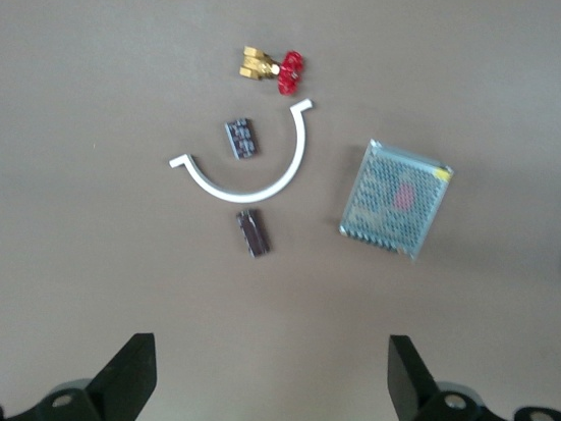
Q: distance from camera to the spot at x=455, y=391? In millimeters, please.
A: 108 mm
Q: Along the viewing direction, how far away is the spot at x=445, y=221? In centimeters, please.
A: 52.4 cm
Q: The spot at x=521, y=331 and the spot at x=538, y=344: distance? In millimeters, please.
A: 32 mm
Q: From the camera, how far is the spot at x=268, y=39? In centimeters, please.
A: 48.7 cm
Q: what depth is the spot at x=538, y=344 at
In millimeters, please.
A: 556 mm
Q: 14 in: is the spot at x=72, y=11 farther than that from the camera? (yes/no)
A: yes
